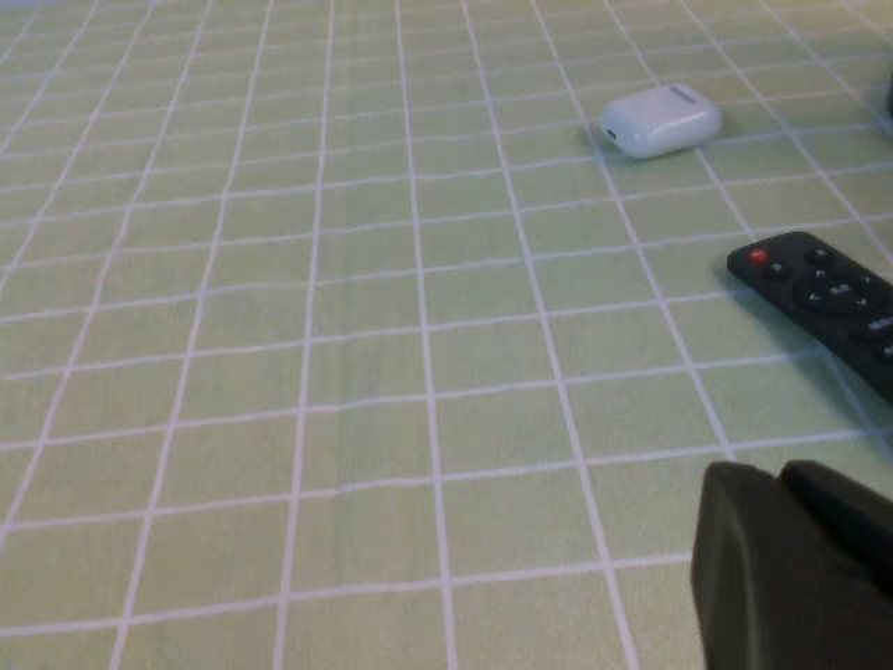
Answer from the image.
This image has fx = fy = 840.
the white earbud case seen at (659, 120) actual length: 0.056 meters
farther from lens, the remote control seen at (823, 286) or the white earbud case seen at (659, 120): the white earbud case
